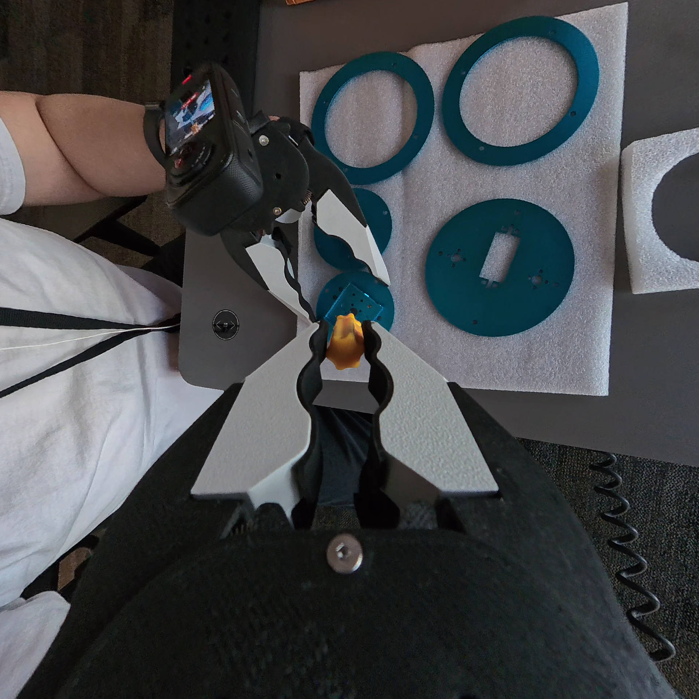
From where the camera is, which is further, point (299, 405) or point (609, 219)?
point (609, 219)

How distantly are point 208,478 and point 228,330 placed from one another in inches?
11.64

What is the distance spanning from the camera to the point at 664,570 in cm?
81.2

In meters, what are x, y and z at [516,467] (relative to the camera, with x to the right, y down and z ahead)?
(0.039, 0.028, 0.068)

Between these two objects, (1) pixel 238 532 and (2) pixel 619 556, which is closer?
(1) pixel 238 532

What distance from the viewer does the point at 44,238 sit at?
305mm

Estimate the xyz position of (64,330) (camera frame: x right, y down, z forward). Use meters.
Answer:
(-0.275, -0.019, 0.283)

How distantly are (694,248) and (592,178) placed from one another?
9.3 cm

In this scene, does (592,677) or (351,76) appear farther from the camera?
(351,76)

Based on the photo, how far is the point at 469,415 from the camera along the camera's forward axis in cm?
8.3

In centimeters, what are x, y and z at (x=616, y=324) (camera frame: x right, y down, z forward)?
(22.1, -2.0, 24.3)

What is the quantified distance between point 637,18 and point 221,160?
350mm

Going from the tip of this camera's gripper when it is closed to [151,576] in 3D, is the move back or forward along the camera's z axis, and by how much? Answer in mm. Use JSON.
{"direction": "back", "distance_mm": 102}

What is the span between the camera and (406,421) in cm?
8.1

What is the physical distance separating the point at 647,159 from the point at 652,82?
0.217 feet

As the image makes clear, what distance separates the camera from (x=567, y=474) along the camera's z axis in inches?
34.18

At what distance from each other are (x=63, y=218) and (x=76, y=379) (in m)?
0.416

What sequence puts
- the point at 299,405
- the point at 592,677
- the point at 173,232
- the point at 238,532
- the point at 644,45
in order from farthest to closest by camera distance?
1. the point at 173,232
2. the point at 644,45
3. the point at 299,405
4. the point at 238,532
5. the point at 592,677

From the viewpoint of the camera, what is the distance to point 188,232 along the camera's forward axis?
1.134ft

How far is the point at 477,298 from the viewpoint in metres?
0.265

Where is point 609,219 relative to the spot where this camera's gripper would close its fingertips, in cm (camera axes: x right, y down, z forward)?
(21.3, -9.3, 8.5)

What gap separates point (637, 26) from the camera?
9.09 inches

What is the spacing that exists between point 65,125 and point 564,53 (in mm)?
464

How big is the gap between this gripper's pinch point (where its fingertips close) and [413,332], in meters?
0.144

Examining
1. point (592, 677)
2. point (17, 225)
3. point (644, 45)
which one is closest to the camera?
point (592, 677)

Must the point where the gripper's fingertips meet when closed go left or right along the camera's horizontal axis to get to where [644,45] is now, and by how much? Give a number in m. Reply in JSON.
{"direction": "right", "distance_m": 0.234}

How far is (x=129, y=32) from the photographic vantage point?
4.074ft
